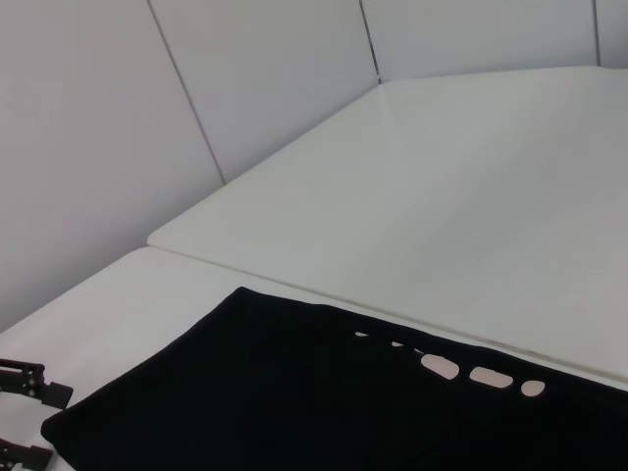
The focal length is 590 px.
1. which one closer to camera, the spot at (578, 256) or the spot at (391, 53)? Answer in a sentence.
Looking at the spot at (578, 256) and the spot at (391, 53), what sits nearer the lens is the spot at (578, 256).
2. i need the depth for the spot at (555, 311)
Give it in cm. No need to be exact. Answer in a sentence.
Judging by eye, the spot at (555, 311) is 45 centimetres from the camera.
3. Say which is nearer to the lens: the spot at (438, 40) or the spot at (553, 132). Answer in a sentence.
Of the spot at (438, 40) and the spot at (553, 132), the camera is closer to the spot at (553, 132).
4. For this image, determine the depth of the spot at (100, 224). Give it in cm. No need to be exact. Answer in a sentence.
The spot at (100, 224) lies at roughly 82 centimetres from the camera.
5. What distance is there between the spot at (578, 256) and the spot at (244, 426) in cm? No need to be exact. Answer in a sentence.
A string stretched from the spot at (578, 256) to the spot at (244, 426) would measure 30 centimetres.
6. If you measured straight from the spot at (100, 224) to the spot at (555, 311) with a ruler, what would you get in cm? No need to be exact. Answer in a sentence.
The real-world distance between the spot at (100, 224) and the spot at (555, 311) is approximately 61 centimetres.
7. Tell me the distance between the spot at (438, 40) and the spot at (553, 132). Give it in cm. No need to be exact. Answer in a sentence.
As the crow flies, the spot at (438, 40) to the spot at (553, 132) is 37 centimetres.
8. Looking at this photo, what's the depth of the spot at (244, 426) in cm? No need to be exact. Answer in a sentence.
The depth of the spot at (244, 426) is 43 centimetres.
